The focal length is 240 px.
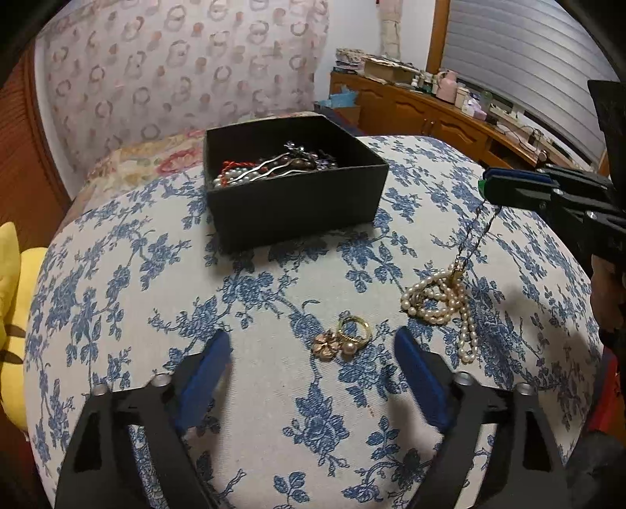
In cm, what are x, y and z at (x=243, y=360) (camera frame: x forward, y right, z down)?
(12.4, -3.9, 5.3)

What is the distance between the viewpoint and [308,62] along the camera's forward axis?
1.490 meters

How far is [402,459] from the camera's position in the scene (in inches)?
3.56

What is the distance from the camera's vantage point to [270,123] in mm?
214

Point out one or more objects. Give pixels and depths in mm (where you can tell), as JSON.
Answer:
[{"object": "floral bedspread", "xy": [274, 392], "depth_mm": 114}, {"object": "gold ring", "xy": [344, 339]}]

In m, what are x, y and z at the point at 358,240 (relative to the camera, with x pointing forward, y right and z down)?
(0.187, 0.037, -0.021)

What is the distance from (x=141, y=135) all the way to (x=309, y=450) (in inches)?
83.61

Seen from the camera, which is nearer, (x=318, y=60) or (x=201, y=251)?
(x=201, y=251)

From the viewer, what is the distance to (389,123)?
1.420 metres

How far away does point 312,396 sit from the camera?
0.114 meters

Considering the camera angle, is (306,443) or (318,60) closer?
(306,443)

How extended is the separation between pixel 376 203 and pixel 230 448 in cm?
19.5

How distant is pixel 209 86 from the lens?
1335mm

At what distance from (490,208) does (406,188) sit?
129 millimetres

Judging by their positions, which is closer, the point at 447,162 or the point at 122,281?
the point at 122,281

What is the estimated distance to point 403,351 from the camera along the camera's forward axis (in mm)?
98

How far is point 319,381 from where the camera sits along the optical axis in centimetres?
11.9

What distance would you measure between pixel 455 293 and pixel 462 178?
0.738ft
